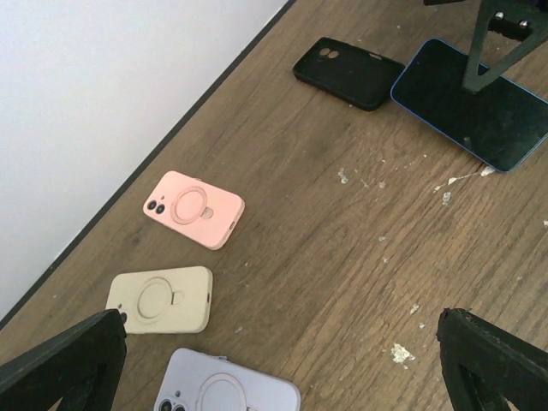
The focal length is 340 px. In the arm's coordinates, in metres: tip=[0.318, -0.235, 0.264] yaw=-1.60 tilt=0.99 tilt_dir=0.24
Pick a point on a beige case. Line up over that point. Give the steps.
Beige case: at (161, 300)
Going straight down, the gripper lands at: (382, 370)
Error right in the image ≈ -0.246 m
Error up in the image ≈ 0.082 m
Image right, in the arm's axes = (cos(yaw), sin(yaw)) = (cos(-1.60), sin(-1.60)) = (-0.029, -1.000)
Image up, in the arm's axes = (-sin(yaw), cos(yaw)) = (1.000, -0.029)
Move = error right × image right + error up × image up = -0.246 × (-0.029, -1.000) + 0.082 × (1.000, -0.029) = (0.089, 0.244) m
Target = tip + move = (0.318, -0.235) + (0.089, 0.244) = (0.407, 0.009) m
Distance to move = √(0.089² + 0.244²) = 0.260 m
Already lined up (within 0.02 m)? 0.260 ≥ 0.02, so no
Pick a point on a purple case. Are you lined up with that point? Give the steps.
Purple case: at (227, 394)
Going straight down, the gripper lands at: (382, 370)
Error right in the image ≈ -0.150 m
Error up in the image ≈ -0.019 m
Image right, in the arm's axes = (cos(yaw), sin(yaw)) = (cos(-1.60), sin(-1.60)) = (-0.029, -1.000)
Image up, in the arm's axes = (-sin(yaw), cos(yaw)) = (1.000, -0.029)
Move = error right × image right + error up × image up = -0.150 × (-0.029, -1.000) + (-0.019) × (1.000, -0.029) = (-0.015, 0.151) m
Target = tip + move = (0.318, -0.235) + (-0.015, 0.151) = (0.303, -0.084) m
Distance to move = √((-0.015)² + 0.151²) = 0.152 m
Lined up (within 0.02 m)? 0.152 ≥ 0.02, so no
